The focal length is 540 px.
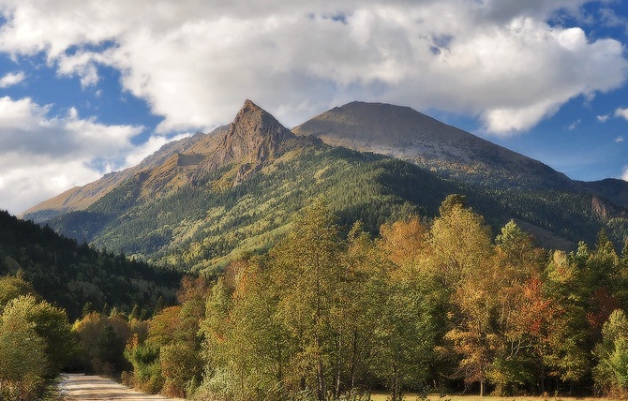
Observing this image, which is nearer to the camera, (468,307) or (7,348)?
(7,348)

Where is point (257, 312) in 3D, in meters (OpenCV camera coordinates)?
(-4.65, 9.33, 45.82)

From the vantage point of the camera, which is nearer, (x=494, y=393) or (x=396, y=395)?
(x=396, y=395)

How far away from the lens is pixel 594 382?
61519 mm

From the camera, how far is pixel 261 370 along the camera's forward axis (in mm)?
45225

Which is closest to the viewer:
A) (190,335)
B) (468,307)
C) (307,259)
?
(307,259)

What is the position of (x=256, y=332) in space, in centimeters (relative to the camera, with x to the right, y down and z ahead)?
(-465, 1079, 4519)

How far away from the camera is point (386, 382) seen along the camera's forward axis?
46.1 meters

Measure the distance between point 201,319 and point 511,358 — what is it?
41686mm

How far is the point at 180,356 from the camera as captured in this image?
3031 inches

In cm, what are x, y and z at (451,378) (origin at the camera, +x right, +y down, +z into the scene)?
(1615, 2079, 6325)

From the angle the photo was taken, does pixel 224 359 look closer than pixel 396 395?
No

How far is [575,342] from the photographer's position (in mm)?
60950

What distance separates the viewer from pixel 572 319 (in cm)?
6217

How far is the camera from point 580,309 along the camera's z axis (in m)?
62.5

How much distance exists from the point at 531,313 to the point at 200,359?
43872mm

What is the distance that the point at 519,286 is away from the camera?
61.4 m

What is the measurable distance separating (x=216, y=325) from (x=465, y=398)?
29582 millimetres

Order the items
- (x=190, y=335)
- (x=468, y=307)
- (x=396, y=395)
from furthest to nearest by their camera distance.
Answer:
(x=190, y=335), (x=468, y=307), (x=396, y=395)

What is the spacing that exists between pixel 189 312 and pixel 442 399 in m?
38.9

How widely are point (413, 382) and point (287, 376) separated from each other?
10999mm

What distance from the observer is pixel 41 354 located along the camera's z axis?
52.4 m

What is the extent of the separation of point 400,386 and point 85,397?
50.5 meters
